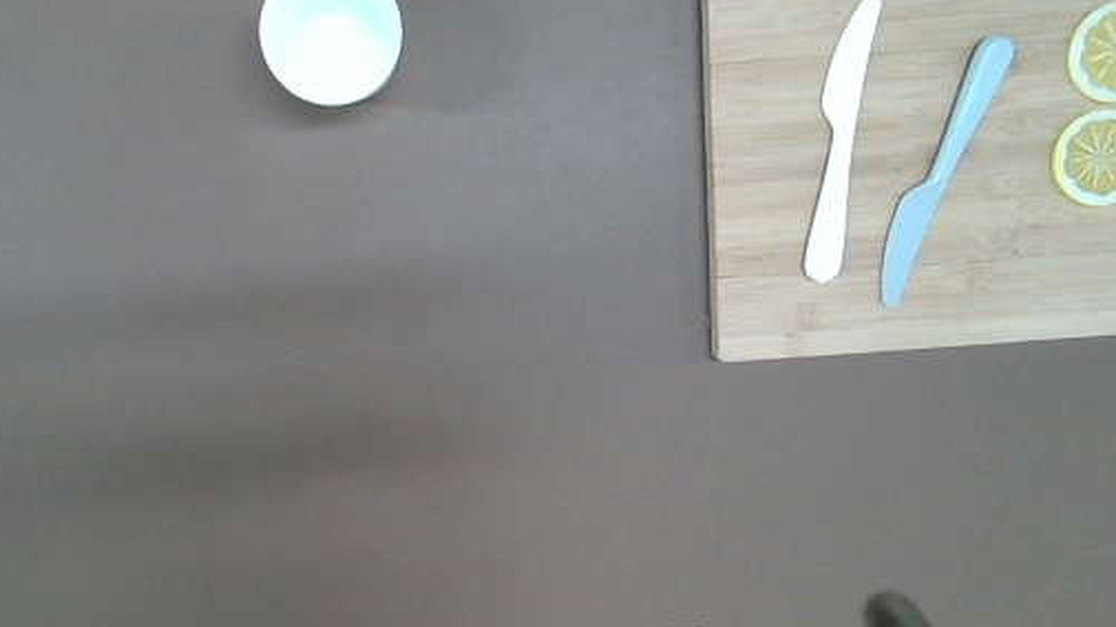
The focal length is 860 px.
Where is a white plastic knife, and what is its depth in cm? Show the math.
Pixel: (843, 91)
Endpoints: (816, 281), (858, 6)
Span in the image = sqrt((858 - 816)^2 + (281 - 6)^2) = 278 px
Actual span: about 16.7 cm
Depth = focal length * actual span / span in the image = 860 * 16.7 / 278 = 51.7 cm
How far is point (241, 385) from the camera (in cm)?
57.0
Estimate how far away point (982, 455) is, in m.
0.57
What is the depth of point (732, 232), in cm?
53.5
